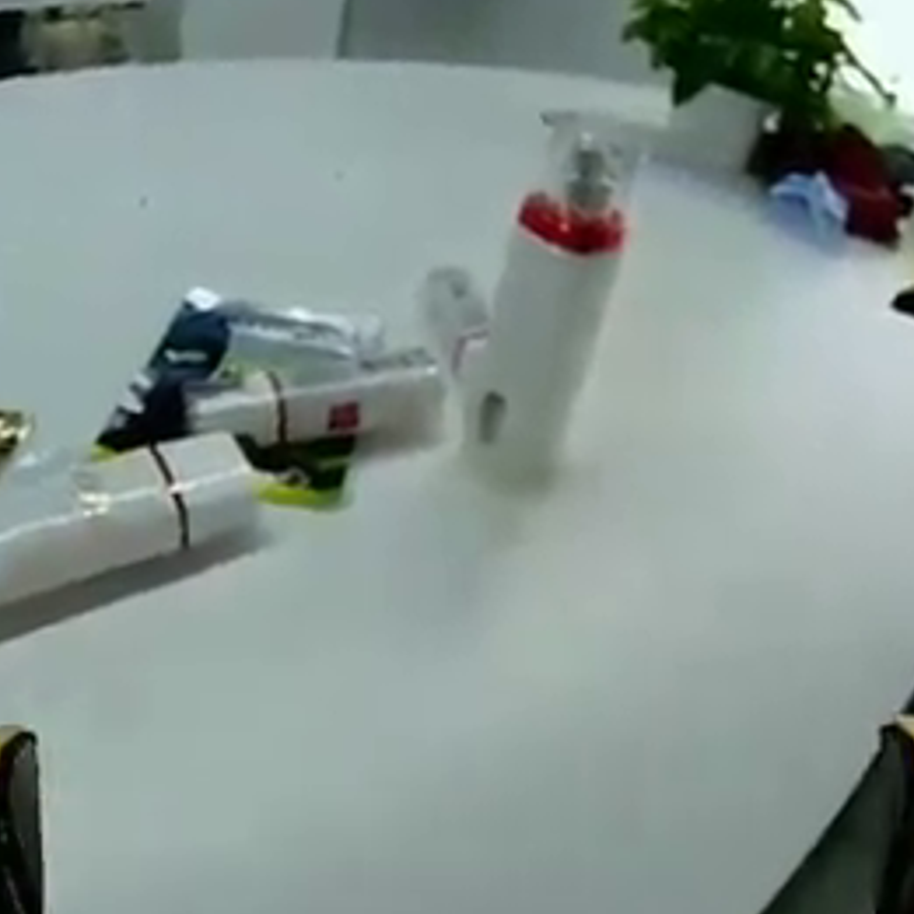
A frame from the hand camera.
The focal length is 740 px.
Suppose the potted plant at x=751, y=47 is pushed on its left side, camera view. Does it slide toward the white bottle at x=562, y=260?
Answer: no
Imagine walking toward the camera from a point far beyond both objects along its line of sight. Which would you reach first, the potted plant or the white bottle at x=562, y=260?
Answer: the potted plant
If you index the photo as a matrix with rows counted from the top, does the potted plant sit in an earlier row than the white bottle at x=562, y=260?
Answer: yes
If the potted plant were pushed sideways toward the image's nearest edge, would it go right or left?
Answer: right
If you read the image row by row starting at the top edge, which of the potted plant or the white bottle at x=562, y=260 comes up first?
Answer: the potted plant
